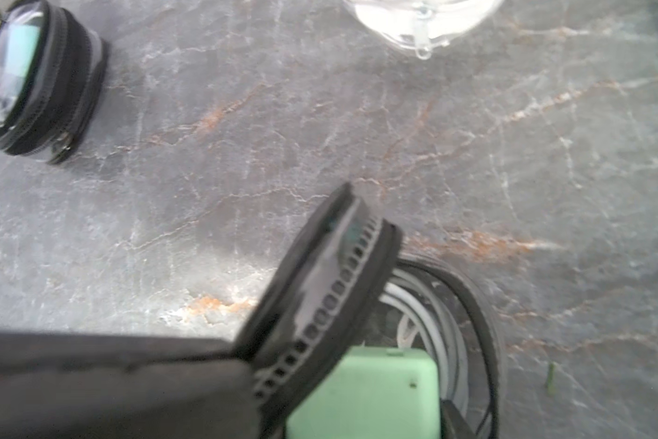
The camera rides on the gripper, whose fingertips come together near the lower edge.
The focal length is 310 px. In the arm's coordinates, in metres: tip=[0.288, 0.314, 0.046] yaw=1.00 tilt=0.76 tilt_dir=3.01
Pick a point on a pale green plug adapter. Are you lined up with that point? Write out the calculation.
Pale green plug adapter: pixel (362, 436)
Going straight down, the gripper lands at: (359, 422)
Error right in the image ≈ 0.009 m
Error up in the image ≈ 0.004 m
Image right, in the arm's axes = (cos(yaw), sin(yaw)) = (cos(1.00), sin(1.00)) = (0.540, 0.841)
Image up, in the arm's axes = (-sin(yaw), cos(yaw)) = (-0.841, 0.540)
Move = error right × image right + error up × image up = 0.009 × (0.540, 0.841) + 0.004 × (-0.841, 0.540) = (0.001, 0.010) m
Goal = tip + move = (0.288, 0.314) + (0.001, 0.010) = (0.289, 0.324) m
Length of the move = √(0.001² + 0.010²) = 0.010 m
Lined up (within 0.02 m)? 0.010 < 0.02, so yes
